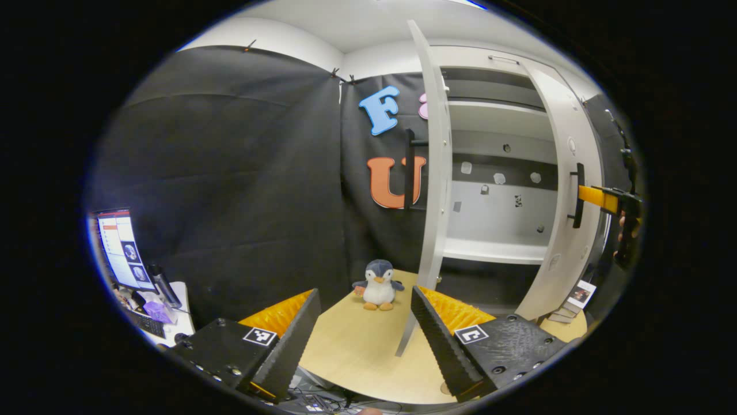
pixel (439, 307) range from camera (inches) ... 4.0
pixel (431, 255) camera range (inches) ... 7.9
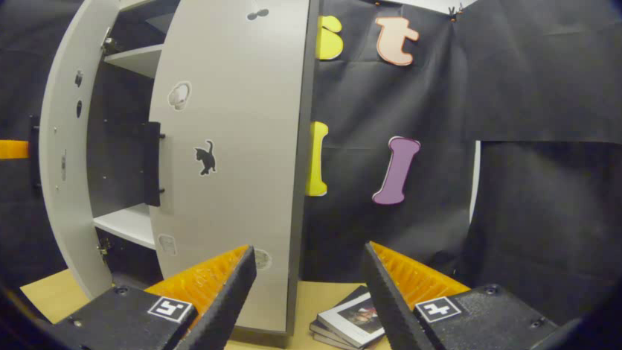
pixel (268, 112) range from camera (inches) ... 13.0
pixel (257, 24) camera range (inches) ... 12.1
